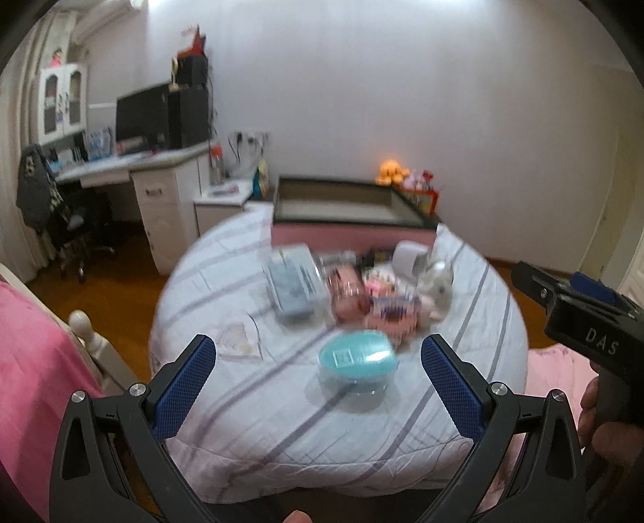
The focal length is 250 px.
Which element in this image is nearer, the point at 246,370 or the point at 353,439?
the point at 353,439

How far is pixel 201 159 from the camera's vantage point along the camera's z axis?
1238mm

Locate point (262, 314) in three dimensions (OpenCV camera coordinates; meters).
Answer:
(-0.059, 0.056, 0.269)

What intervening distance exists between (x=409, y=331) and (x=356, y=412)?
0.347 ft

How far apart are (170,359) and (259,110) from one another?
1.516 metres

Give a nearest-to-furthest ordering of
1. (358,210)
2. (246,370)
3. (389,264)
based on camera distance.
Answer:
(246,370) < (389,264) < (358,210)

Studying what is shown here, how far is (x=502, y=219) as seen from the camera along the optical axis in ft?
5.095

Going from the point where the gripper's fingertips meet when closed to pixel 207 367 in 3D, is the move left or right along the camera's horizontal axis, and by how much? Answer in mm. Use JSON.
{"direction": "left", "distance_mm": 47}

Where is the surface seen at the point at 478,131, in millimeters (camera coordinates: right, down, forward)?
(1101, -901, 1232)

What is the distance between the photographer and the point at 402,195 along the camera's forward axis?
52.2 centimetres

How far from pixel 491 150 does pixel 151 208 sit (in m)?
2.194

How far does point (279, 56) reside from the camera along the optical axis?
108.7 cm

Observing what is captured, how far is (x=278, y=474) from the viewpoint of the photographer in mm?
139

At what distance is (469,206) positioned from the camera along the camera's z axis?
1.541 m

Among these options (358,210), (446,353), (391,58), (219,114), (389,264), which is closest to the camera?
(446,353)

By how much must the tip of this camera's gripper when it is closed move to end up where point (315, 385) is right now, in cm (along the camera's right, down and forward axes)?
(0.0, 7.4, 7.3)

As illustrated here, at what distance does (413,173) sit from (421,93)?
0.544 m

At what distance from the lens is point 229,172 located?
1503 millimetres

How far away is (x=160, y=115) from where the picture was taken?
113.2 cm

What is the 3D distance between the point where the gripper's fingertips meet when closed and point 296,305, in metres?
0.128

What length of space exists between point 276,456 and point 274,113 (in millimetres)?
1588

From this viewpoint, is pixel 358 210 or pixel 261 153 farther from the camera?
pixel 261 153

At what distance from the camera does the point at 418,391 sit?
19.9 centimetres

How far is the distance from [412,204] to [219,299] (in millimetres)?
408

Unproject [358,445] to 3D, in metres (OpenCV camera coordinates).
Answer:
(0.034, 0.144, 0.158)

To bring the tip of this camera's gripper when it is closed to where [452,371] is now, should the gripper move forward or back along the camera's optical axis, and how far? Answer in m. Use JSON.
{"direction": "back", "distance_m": 0.055}

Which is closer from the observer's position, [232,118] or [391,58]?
[391,58]
